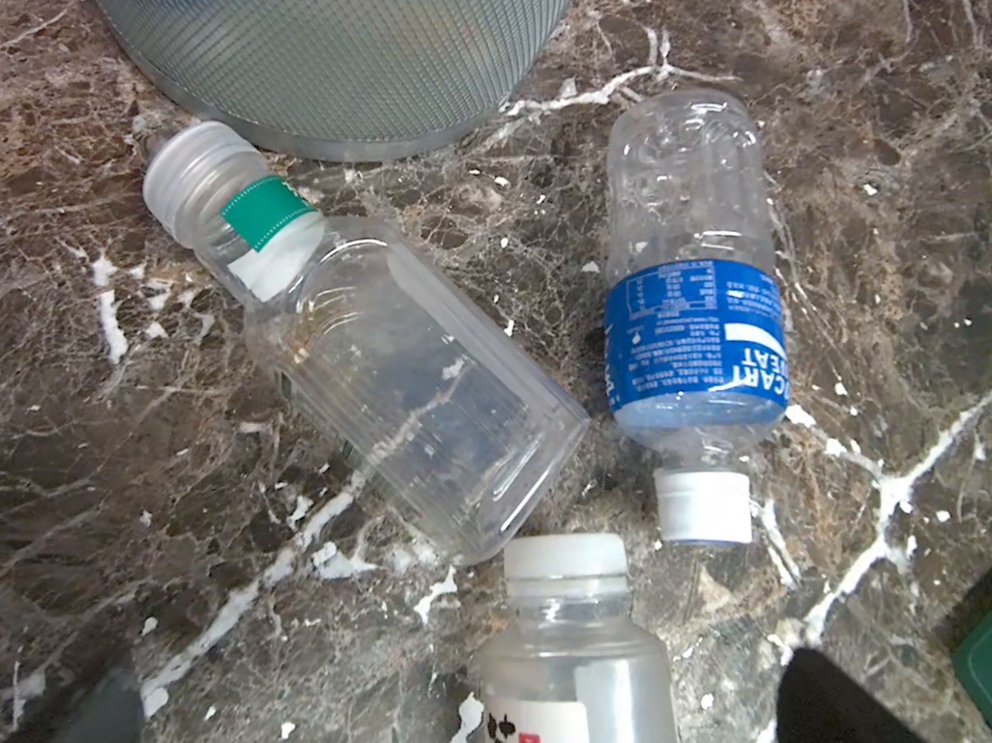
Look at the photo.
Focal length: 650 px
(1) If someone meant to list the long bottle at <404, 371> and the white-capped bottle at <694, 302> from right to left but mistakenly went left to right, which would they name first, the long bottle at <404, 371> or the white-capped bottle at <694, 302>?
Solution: The long bottle.
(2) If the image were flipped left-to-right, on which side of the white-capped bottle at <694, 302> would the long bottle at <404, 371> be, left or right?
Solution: Right.
